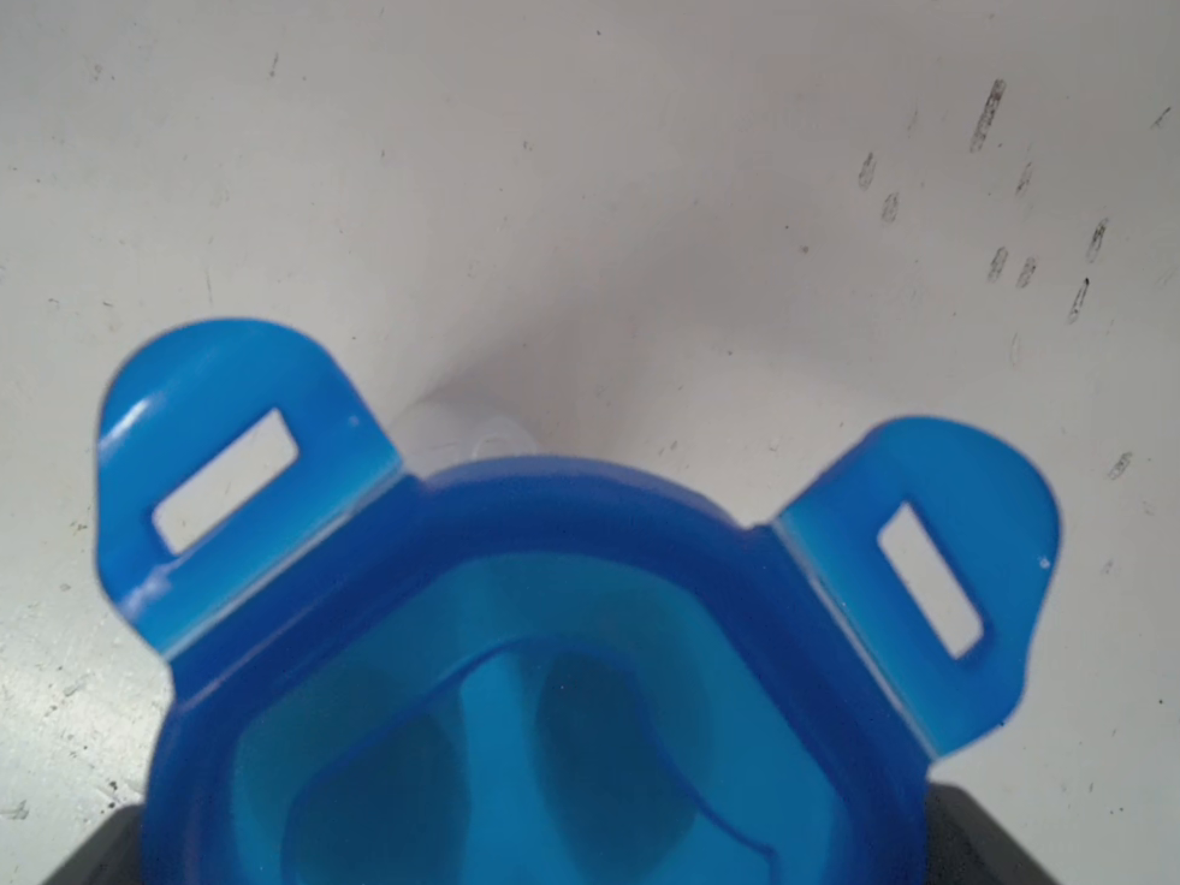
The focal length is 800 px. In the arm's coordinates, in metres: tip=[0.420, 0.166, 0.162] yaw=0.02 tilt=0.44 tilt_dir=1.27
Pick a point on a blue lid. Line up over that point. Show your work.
Blue lid: pixel (522, 755)
Going straight down, the gripper lands at: (496, 847)
Error right in the picture ≈ 0.002 m
Error up in the picture ≈ 0.013 m
Picture right, in the arm's axes = (cos(yaw), sin(yaw)) = (cos(0.02), sin(0.02)) = (1.000, 0.020)
Picture up, in the arm's axes = (-sin(yaw), cos(yaw)) = (-0.020, 1.000)
Move = error right × picture right + error up × picture up = 0.002 × (1.000, 0.020) + 0.013 × (-0.020, 1.000) = (0.002, 0.013) m
New position = tip + move = (0.420, 0.166) + (0.002, 0.013) = (0.422, 0.179) m
Distance to move = √(0.002² + 0.013²) = 0.013 m
Lined up before the move (within 0.02 m)? 0.013 < 0.02, so yes
